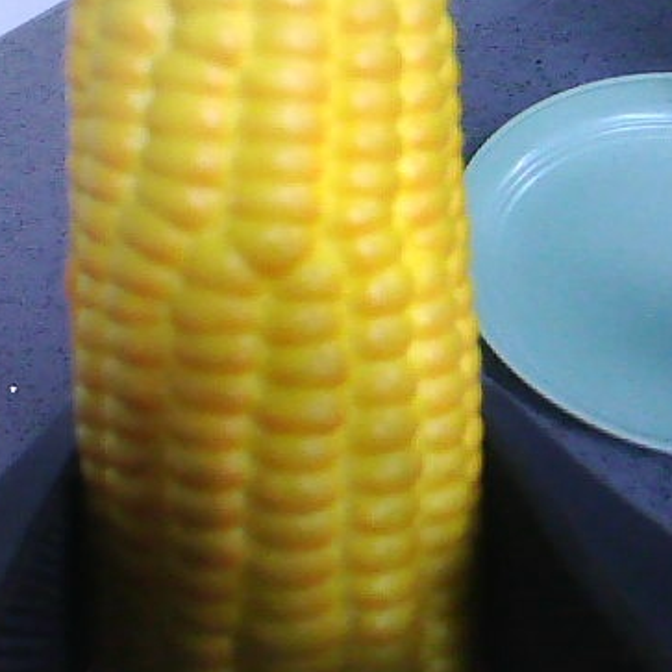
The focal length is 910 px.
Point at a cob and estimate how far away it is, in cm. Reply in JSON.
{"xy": [278, 428], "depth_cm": 8.8}
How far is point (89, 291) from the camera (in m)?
0.095
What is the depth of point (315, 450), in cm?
8.8
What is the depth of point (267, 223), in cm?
8.5
